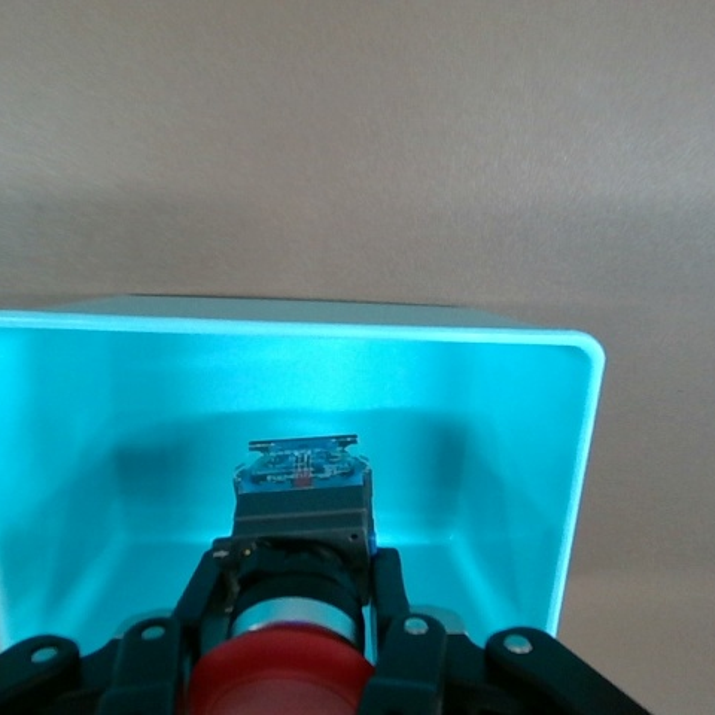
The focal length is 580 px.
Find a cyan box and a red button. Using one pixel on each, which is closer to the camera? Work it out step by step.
Cyan box: pixel (20, 447), depth ≈ 14.2 cm
Red button: pixel (280, 674), depth ≈ 9.7 cm
Comparison: 9.7 < 14.2
Closer: red button
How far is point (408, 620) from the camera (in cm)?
11.8
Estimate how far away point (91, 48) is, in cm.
17.4
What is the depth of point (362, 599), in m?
0.132
